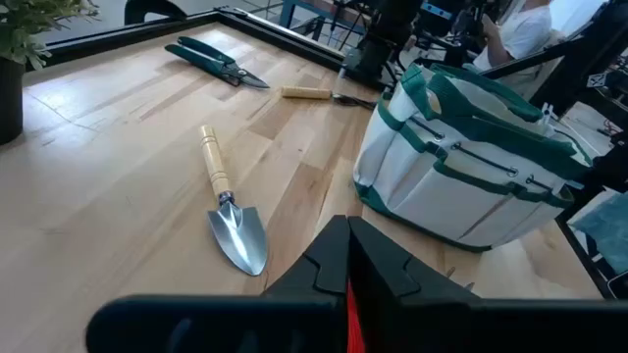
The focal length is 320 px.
Scanning upward from the bottom edge of the image, which of the plant at (29, 16) or the wooden-handled trowel at (234, 221) do you hit first?
=> the wooden-handled trowel
Which edge of the wooden-handled trowel at (234, 221), right or left as the camera sees it, should a person grab to hold it at the end farthest from the gripper?
=> left
From the camera's view, which side of the gripper, right or left, is the same side the wooden-handled trowel at (234, 221) is on?
=> left
If you index the photo as a matrix with rows counted from the top, does the plant at (29, 16) sit in an earlier row than the wooden-handled trowel at (234, 221)?
=> yes
